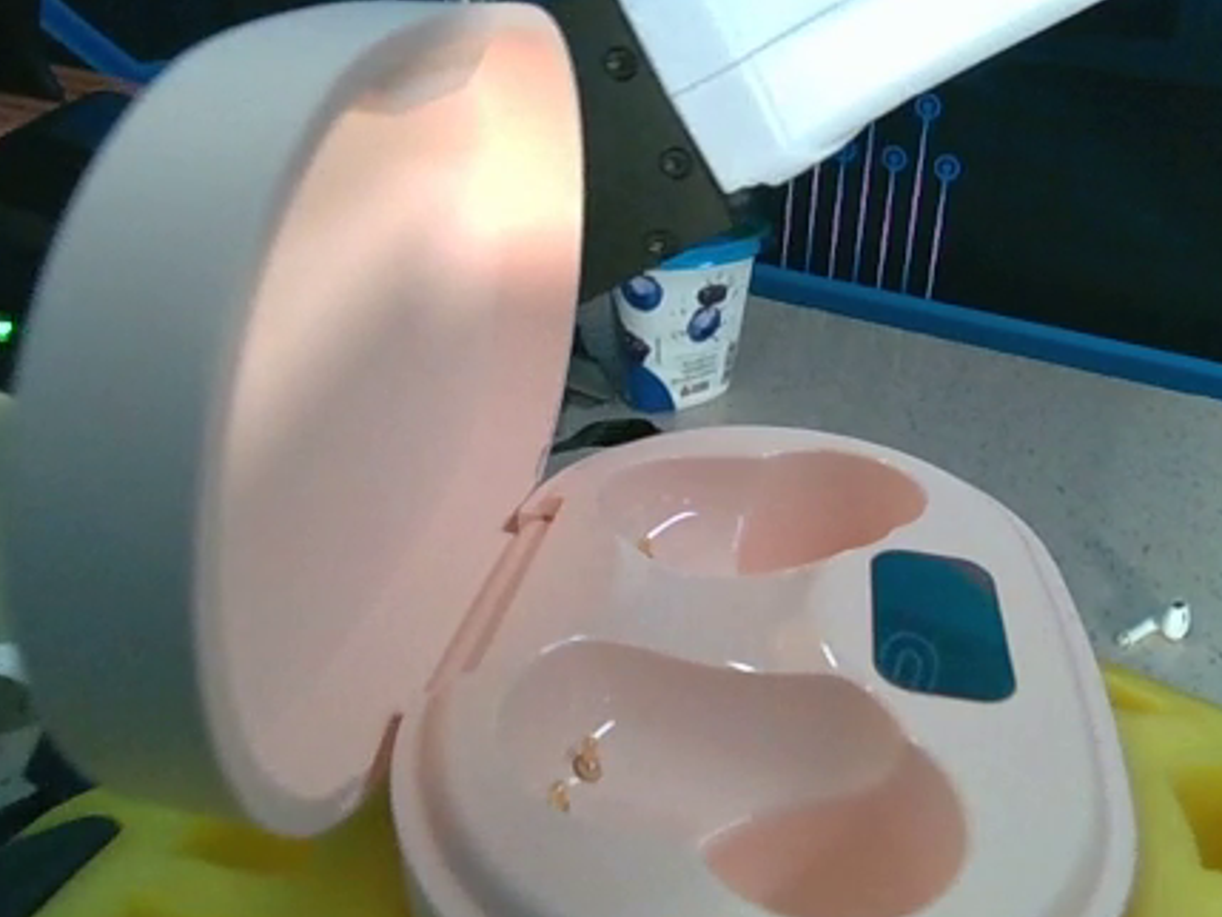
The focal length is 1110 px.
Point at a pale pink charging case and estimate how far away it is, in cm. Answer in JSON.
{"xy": [306, 588], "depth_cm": 6.1}
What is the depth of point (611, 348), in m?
0.665
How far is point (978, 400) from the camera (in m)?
0.638
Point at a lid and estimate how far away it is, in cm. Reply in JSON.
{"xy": [274, 197], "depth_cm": 4.4}
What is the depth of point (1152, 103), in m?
0.686
